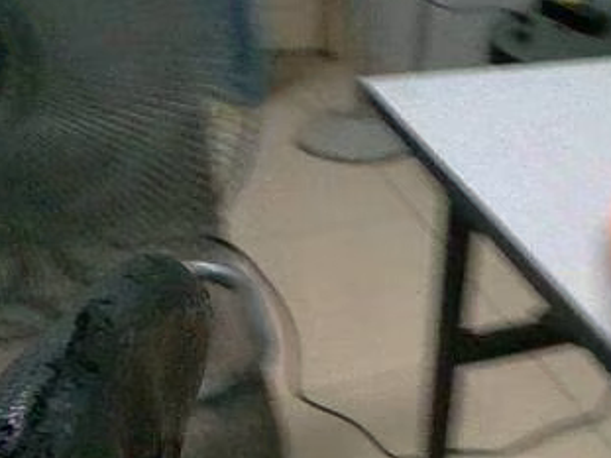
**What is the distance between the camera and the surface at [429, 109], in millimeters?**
546 mm

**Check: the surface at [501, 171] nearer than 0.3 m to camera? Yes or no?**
no

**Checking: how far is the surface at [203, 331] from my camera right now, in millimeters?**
103 mm

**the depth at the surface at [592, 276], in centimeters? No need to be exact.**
35 cm

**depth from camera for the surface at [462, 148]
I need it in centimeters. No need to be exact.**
49 cm

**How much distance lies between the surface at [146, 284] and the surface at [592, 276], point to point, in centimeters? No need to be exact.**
30 cm

